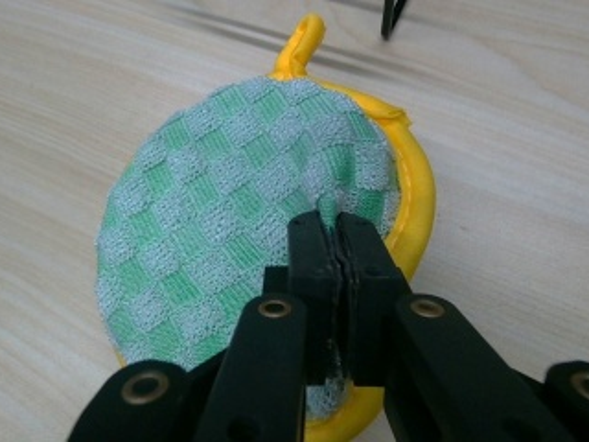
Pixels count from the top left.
I want the depth gap: how far behind the surface at (x=409, y=304) is the surface at (x=433, y=72)? Give it in inches. Roughly 4.2 in
Please report the distance between the lens and the surface at (x=381, y=348). Give it in inches. Roughly 3.0 in
how far apart the surface at (x=424, y=100) and the surface at (x=575, y=70)
Give it in inches. Roughly 2.5 in
How far away from the viewer does the surface at (x=39, y=321) sit? Give it in inches. Roughly 6.5 in
The surface at (x=575, y=70) — depth? Give it in inches. Roughly 6.7 in
